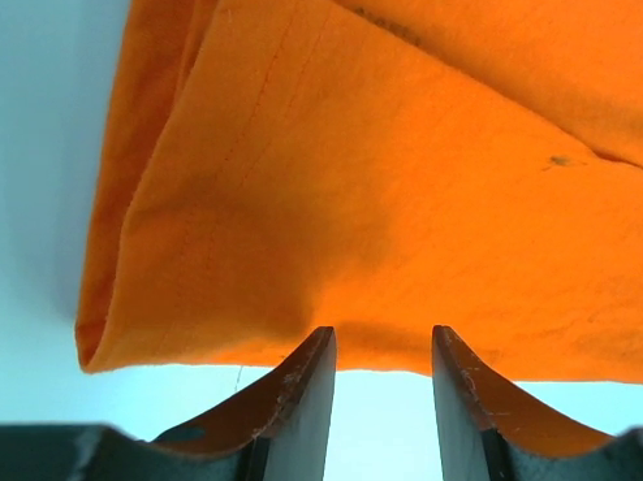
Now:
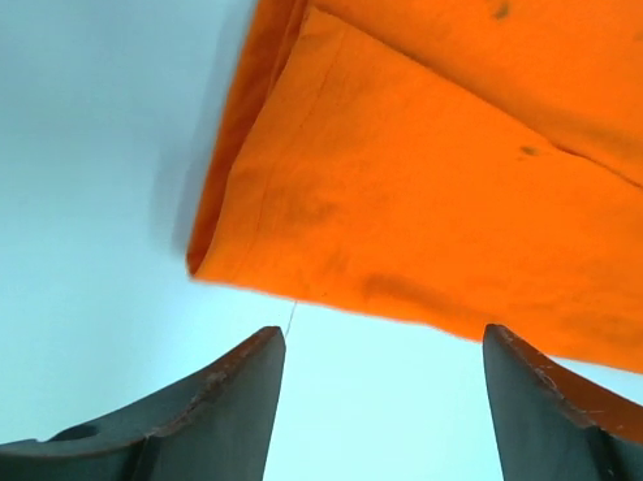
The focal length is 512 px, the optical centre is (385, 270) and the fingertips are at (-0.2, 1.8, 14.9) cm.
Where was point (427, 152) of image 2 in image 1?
[421, 170]
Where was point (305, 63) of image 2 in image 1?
[232, 52]
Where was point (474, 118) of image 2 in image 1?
[490, 122]
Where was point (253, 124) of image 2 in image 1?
[156, 142]
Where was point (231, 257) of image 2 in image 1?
[141, 327]
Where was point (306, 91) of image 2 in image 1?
[238, 96]
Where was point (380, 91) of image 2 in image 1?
[355, 93]
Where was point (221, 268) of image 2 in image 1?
[129, 344]
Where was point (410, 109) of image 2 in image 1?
[399, 114]
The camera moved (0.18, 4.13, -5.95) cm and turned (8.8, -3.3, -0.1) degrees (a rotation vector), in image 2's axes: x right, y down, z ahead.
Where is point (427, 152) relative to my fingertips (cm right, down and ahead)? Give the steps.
Match in image 1: (421, 170)
Lens distortion: small
Corrected for the turn = (421, 170) rotated by (-8.8, 3.3, 0.1) degrees = (450, 250)
Shift in y = 250 − 152 = 98 px
Pixels from centre = 250 − 270 = -20 px
Depth = (focal length × move down − pixels from centre × move ahead) ÷ shift = (512 × 4.13 − (-20) × (-5.95)) ÷ 98 = (2114.56 − 119) ÷ 98 = 1995.56 ÷ 98 = 20.4 cm
Right of the camera = (x − centre x) × depth ÷ focal length = (427 − 385) × 20.4 ÷ 512 = 1.7 cm
Down from the camera = (y − centre y) × depth ÷ focal length = (152 − 270) × 20.4 ÷ 512 = -4.7 cm
From the fingertips = (right, down, depth) − fingertips = (1.7, -4.7, 20.4) − (-0.2, 1.8, 14.9) = (1.9, -6.5, 5.5) cm
Would the fingertips close on that exact spot? no
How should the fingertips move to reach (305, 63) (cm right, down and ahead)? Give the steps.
Match in image 1: (232, 52)
Lens distortion: small
Corrected for the turn = (232, 52) rotated by (-8.8, 3.3, 0.1) degrees = (271, 142)
Shift in y = 142 − 63 = 79 px
Pixels from centre = 142 − 270 = -128 px
Depth = (focal length × move down − pixels from centre × move ahead) ÷ shift = (512 × 4.13 − (-128) × (-5.95)) ÷ 79 = (2114.56 − 761.6) ÷ 79 = 1352.96 ÷ 79 = 17.1 cm
Right of the camera = (x − centre x) × depth ÷ focal length = (305 − 385) × 17.1 ÷ 512 = -2.7 cm
Down from the camera = (y − centre y) × depth ÷ focal length = (63 − 270) × 17.1 ÷ 512 = -6.9 cm
From the fingertips = (right, down, depth) − fingertips = (-2.7, -6.9, 17.1) − (-0.2, 1.8, 14.9) = (-2.5, -8.7, 2.2) cm
Would the fingertips close on that exact spot? no
